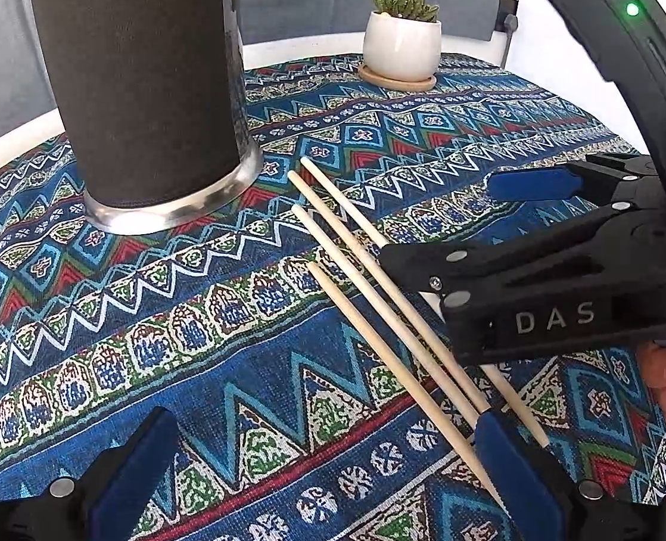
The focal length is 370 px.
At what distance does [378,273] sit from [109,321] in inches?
4.65

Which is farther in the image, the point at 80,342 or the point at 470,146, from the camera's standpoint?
the point at 470,146

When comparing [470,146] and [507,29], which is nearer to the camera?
[470,146]

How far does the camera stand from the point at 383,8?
290 millimetres

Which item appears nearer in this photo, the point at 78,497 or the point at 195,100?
the point at 78,497

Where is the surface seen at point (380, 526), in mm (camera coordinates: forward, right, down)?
(91, 15, 77)

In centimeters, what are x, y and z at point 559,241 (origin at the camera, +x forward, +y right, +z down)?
(8.7, 6.2, -1.0)

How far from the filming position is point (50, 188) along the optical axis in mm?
203

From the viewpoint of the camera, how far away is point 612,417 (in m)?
0.113

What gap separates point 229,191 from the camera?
0.191 m

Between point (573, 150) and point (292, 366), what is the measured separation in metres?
0.332

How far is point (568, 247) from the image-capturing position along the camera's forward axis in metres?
0.085

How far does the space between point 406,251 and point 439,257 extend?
2.3 centimetres

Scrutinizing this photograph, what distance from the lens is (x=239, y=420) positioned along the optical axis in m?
0.113

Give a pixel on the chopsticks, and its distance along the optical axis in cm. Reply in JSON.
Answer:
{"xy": [373, 291], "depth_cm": 14.9}

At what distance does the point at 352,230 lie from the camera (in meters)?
0.178

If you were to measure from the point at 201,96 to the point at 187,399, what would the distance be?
13.1 centimetres

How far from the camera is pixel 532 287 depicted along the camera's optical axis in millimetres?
80
